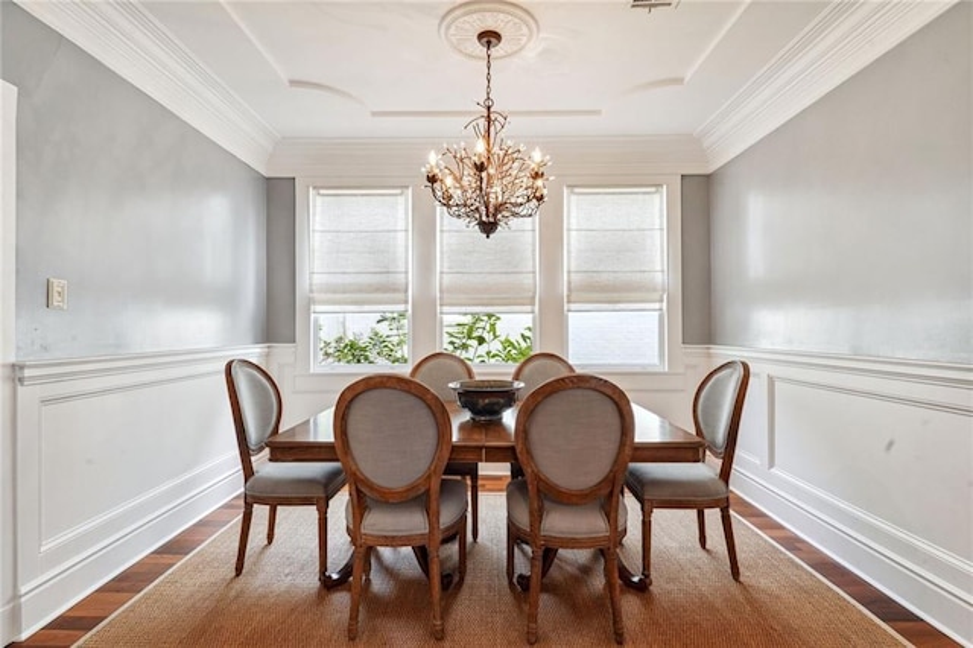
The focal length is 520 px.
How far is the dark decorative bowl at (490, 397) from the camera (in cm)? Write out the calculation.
Edges: (449, 386), (522, 386)
Actual size ≈ 33.9 cm
Size in pixels = 522 - 449 = 73 px
Distance = focal length · actual size / size in pixels = 520 · 33.9 / 73 = 241.5 cm
